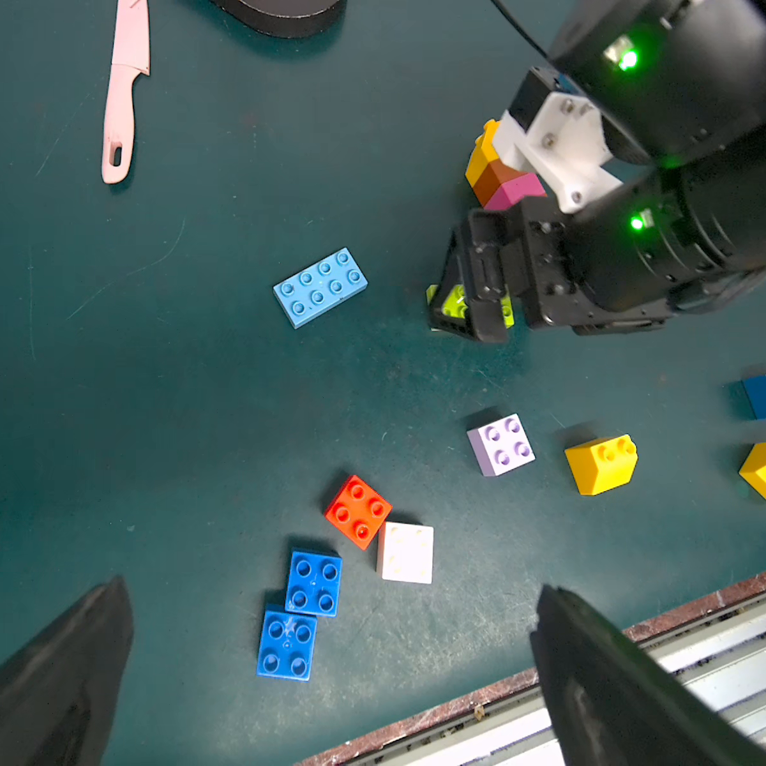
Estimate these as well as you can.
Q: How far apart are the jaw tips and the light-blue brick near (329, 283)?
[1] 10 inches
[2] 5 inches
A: 1
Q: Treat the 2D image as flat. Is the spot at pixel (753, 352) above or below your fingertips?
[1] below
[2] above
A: 2
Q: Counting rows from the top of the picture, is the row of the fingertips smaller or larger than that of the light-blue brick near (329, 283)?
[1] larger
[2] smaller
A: 1
